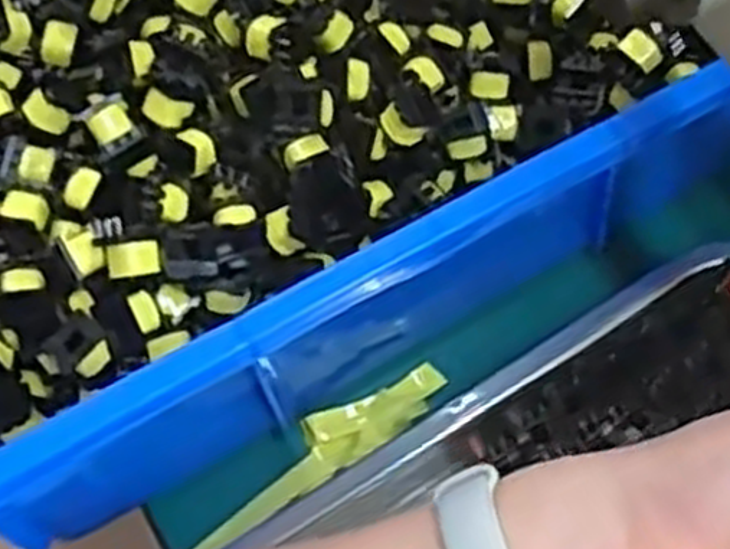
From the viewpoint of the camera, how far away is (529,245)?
447 mm

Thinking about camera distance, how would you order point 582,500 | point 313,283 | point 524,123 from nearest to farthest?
point 582,500 < point 313,283 < point 524,123

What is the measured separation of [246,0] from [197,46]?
3.1 centimetres

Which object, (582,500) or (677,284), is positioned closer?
(582,500)

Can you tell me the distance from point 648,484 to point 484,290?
16.1 centimetres

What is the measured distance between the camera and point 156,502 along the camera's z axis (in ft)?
1.45

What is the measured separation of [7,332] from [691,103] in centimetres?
26.0

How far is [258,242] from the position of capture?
38.9cm

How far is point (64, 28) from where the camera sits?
0.42m

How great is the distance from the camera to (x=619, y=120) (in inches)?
15.09

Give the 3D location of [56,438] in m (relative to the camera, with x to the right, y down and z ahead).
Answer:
(-0.094, 0.050, 0.348)

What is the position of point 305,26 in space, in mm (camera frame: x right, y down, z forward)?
(-21, -92, 406)

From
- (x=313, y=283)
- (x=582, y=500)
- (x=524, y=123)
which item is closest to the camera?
(x=582, y=500)

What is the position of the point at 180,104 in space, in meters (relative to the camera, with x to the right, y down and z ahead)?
(-0.066, -0.062, 0.401)

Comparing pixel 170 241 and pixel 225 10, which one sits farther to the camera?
pixel 225 10

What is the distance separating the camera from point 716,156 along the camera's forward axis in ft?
1.53

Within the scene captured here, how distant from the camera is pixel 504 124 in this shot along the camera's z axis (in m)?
0.42

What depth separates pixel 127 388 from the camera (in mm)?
352

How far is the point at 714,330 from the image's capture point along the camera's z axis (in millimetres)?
414

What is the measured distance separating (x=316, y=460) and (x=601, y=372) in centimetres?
11.6

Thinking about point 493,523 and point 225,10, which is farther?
point 225,10

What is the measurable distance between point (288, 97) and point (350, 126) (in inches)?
1.11
